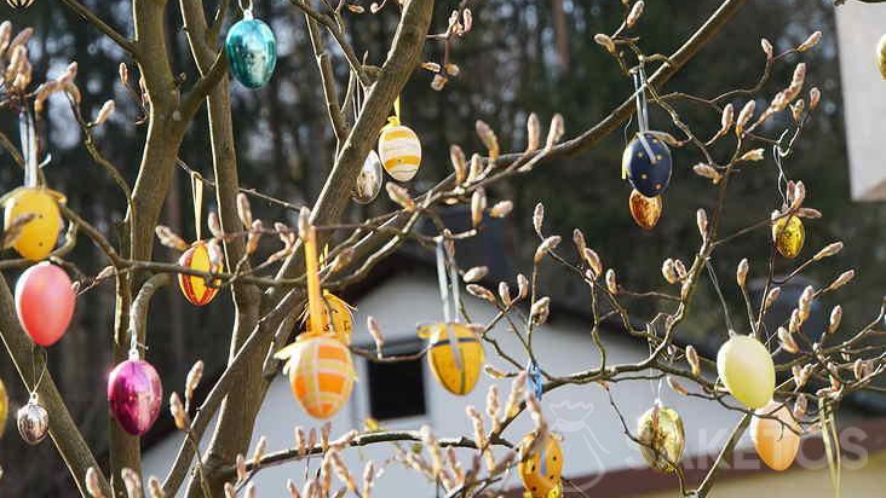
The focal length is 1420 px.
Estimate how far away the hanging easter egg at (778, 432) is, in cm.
213.9
